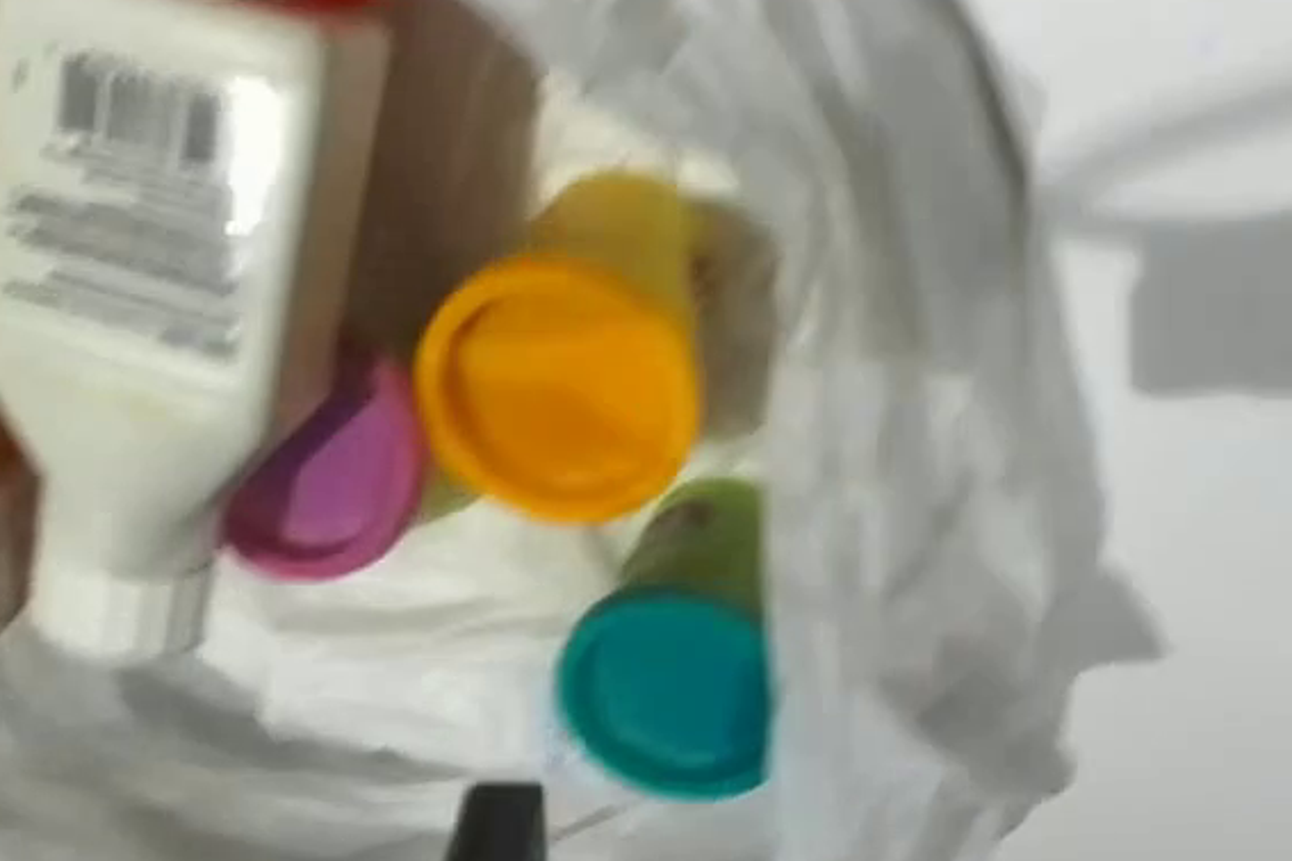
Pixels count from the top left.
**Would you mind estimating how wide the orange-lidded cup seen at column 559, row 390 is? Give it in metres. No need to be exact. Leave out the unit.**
0.05

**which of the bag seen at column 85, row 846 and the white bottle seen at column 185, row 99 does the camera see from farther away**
bag

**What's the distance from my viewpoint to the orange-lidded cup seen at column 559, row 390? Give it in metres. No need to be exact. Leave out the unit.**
0.30

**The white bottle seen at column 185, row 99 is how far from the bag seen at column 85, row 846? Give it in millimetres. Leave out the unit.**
186

